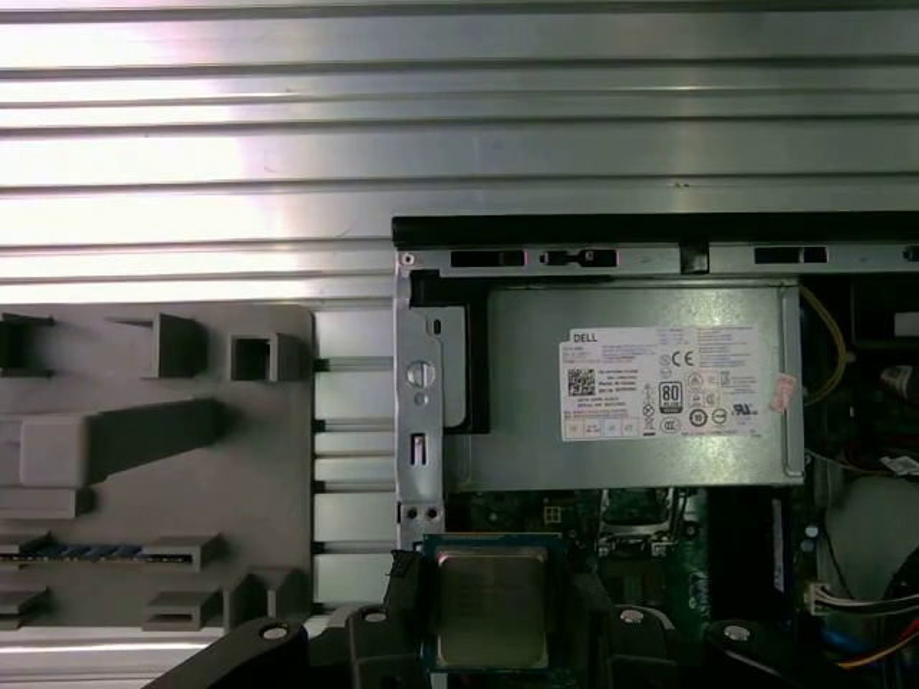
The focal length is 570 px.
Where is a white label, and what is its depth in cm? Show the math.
Pixel: (639, 383)
Opposite edges: (560, 385), (759, 379)
Span in the image = sqrt((759 - 560)^2 + (385 - 379)^2) = 199 px
Actual span: about 7.7 cm
Distance from the camera = focal length * actual span / span in the image = 570 * 7.7 / 199 = 22.1 cm
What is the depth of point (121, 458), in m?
0.26
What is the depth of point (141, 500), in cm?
36.7
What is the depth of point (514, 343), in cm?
21.7
